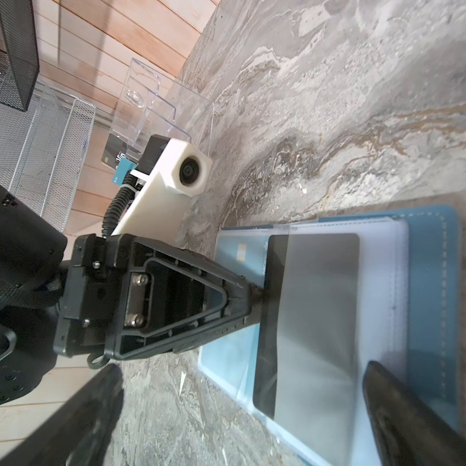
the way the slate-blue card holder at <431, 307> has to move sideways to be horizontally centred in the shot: left.
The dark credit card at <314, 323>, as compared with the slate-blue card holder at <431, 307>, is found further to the left in the image.
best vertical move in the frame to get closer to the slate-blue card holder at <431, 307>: up
